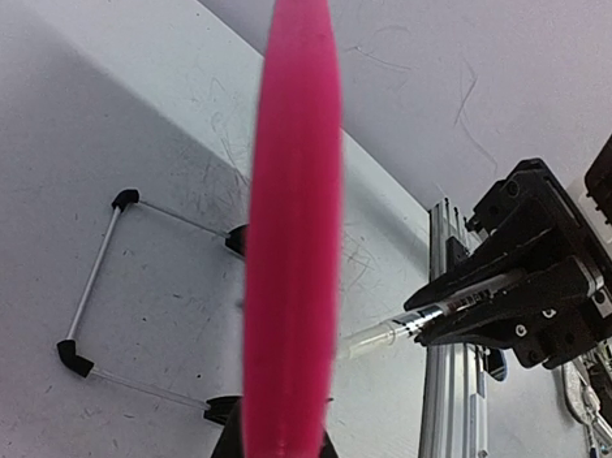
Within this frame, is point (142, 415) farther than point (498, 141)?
No

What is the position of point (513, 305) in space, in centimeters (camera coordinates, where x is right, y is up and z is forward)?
(8.8, -3.3, 17.3)

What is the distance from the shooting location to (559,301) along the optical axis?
0.560 ft

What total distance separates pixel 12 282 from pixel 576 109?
31.06 inches

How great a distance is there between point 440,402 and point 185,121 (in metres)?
0.41

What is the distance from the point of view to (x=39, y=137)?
304mm

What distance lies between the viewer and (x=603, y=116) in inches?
24.59

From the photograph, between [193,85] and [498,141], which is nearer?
[193,85]

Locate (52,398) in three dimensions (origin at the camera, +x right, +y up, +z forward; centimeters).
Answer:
(-14.3, -10.1, 21.5)

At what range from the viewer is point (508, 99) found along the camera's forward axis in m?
0.66

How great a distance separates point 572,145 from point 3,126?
79.9 cm

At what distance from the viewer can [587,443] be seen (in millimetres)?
703

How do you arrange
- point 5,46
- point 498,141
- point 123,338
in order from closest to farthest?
point 123,338, point 5,46, point 498,141

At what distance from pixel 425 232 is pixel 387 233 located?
4.88 inches

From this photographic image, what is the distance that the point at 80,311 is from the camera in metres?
0.26

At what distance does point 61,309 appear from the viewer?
24.9 centimetres

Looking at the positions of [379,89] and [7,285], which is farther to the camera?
[379,89]

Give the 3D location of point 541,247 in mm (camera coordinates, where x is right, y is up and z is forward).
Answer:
(113, -11, 194)

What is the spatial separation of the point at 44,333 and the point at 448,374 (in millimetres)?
427

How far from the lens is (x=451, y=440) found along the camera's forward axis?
421mm

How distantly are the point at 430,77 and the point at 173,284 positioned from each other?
1.775 feet

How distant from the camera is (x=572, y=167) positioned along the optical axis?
0.68 m

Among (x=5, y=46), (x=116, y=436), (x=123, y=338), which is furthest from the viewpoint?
(x=5, y=46)
